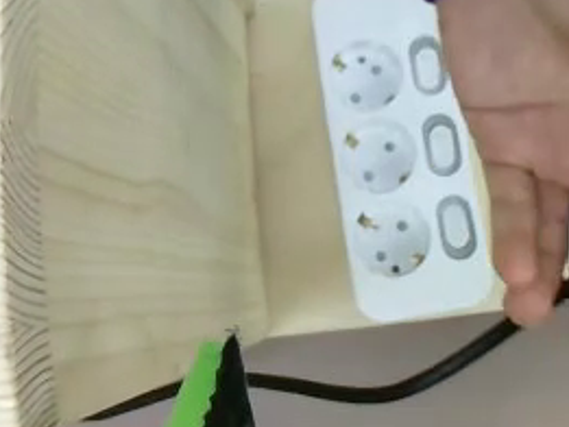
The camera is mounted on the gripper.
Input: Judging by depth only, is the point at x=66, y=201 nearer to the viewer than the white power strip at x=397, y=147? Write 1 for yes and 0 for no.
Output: 1
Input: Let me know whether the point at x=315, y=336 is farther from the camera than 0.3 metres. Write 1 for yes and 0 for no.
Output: 1
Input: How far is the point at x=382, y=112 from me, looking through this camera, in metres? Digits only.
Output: 0.392
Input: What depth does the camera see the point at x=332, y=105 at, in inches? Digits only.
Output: 15.7
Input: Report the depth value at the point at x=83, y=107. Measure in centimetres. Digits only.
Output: 19.6
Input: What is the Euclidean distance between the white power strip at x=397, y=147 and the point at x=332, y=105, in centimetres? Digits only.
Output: 4.0
